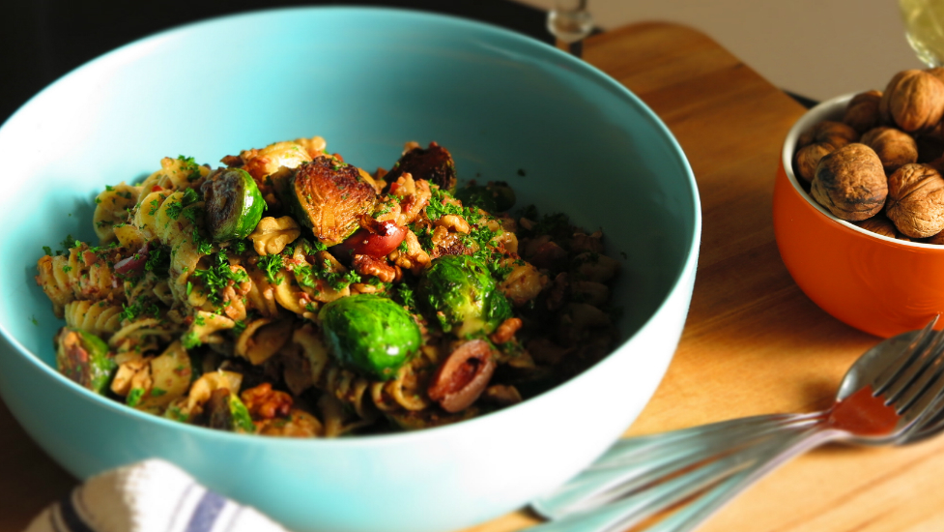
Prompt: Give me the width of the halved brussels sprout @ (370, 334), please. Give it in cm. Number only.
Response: 3.0

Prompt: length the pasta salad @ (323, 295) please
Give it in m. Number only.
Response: 0.237

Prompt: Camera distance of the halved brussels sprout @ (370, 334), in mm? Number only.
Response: 527

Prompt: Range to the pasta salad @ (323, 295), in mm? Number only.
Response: 566

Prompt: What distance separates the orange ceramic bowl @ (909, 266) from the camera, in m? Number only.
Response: 0.577

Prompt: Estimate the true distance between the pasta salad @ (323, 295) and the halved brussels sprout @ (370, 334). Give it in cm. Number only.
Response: 4.8

